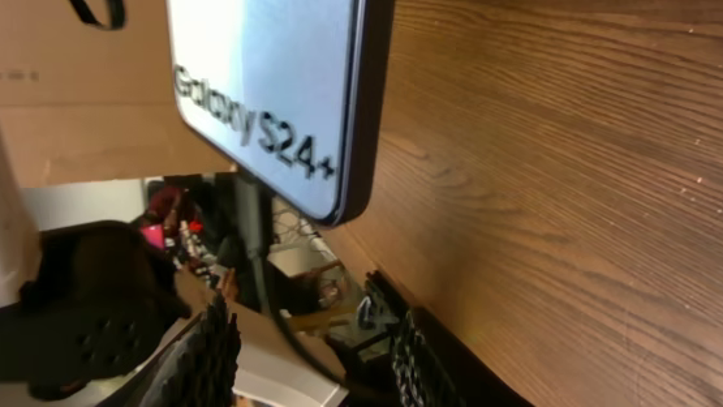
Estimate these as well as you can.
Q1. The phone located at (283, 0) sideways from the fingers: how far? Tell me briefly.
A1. Should be 0.3 inches to the left.

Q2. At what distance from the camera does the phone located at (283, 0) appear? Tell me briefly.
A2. About 2.8 inches.

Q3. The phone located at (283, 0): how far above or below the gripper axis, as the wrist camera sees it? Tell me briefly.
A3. Should be 2.7 inches up.

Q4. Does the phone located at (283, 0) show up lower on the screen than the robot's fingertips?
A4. No.

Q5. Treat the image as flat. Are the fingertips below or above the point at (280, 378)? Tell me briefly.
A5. In the image, the fingertips are above the point at (280, 378).

